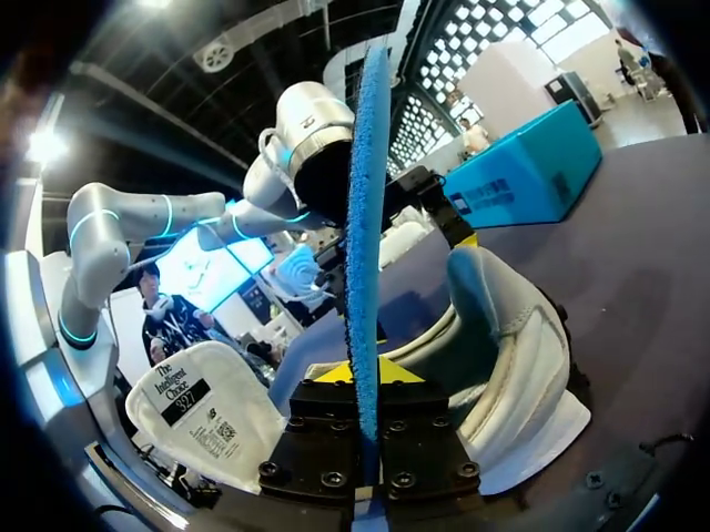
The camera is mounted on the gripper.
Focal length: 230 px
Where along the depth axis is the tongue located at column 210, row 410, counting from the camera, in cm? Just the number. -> 9.0
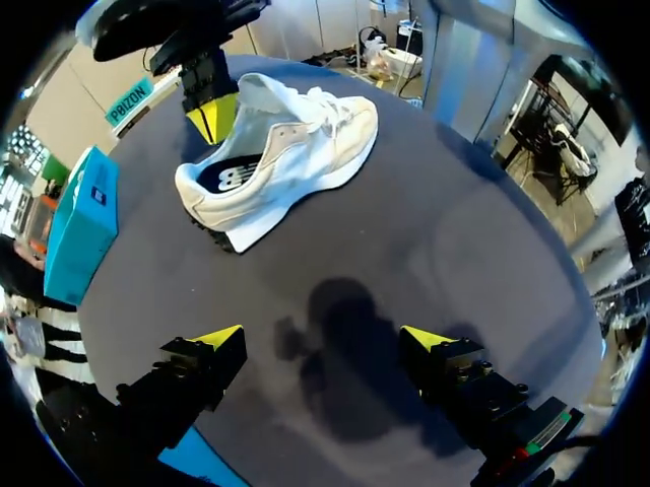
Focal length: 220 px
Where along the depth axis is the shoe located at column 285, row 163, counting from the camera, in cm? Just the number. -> 20.0
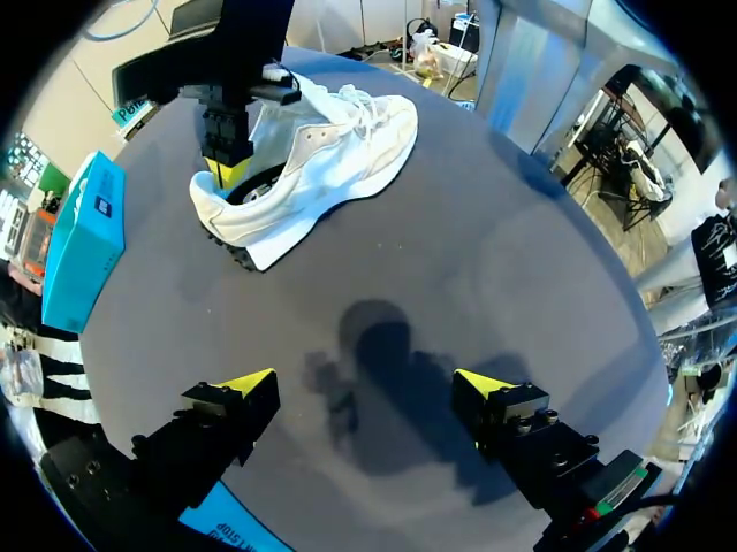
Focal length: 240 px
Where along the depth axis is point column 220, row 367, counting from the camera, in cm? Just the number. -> 23.0
